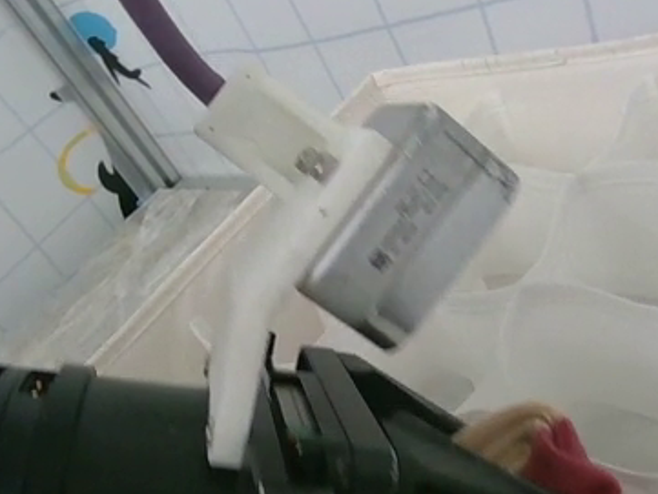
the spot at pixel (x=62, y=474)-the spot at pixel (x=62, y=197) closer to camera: The spot at pixel (x=62, y=474).
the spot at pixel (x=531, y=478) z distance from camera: 0.17 metres.
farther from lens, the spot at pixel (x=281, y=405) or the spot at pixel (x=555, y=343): The spot at pixel (x=555, y=343).
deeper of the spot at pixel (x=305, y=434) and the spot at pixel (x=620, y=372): The spot at pixel (x=620, y=372).
